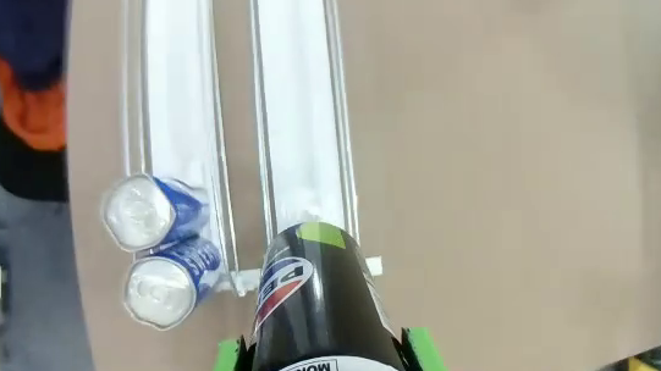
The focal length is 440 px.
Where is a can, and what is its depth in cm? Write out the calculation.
Pixel: (150, 210)
Opposite edges: (155, 177), (155, 245)
Size in the image = 245 − 177 = 68 px
True size ≈ 4.6 cm
Depth = focal length × true size / size in the image = 440 × 4.6 / 68 = 29.8 cm
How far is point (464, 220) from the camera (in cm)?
43.6
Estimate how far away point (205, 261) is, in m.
0.348
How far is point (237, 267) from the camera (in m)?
0.427
